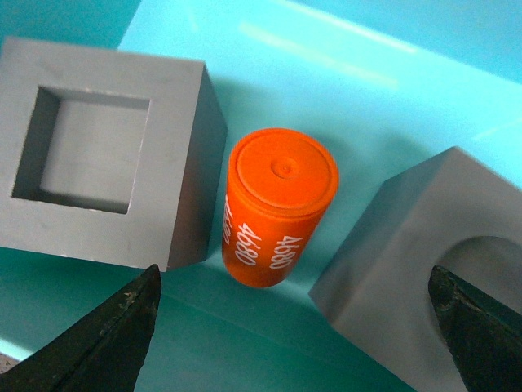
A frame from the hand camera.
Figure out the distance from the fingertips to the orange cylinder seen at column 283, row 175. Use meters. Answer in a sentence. From the end effector fingertips to the orange cylinder seen at column 283, row 175 it is 0.033m.
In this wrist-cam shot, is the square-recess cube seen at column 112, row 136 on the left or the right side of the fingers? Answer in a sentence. The square-recess cube seen at column 112, row 136 is positioned to the gripper's left.
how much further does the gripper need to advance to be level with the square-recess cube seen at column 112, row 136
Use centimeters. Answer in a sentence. The axial distance from the jaws to the square-recess cube seen at column 112, row 136 is 6.1cm.
